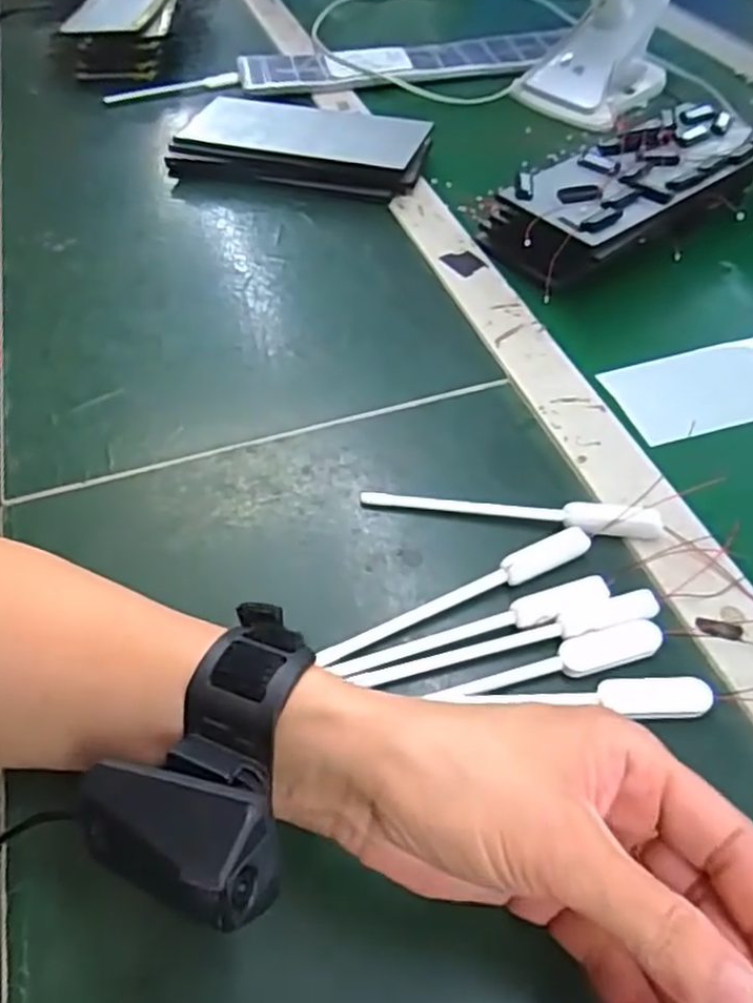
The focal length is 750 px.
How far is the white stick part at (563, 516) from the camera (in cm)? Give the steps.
Opposite edges: (360, 494), (664, 526)
Physical size ≈ 15.2 cm
Size in pixels = √((664 - 360)² + (526 - 494)²) = 306 px
Depth = focal length · physical size / size in pixels = 750 · 15.2 / 306 = 37.3 cm
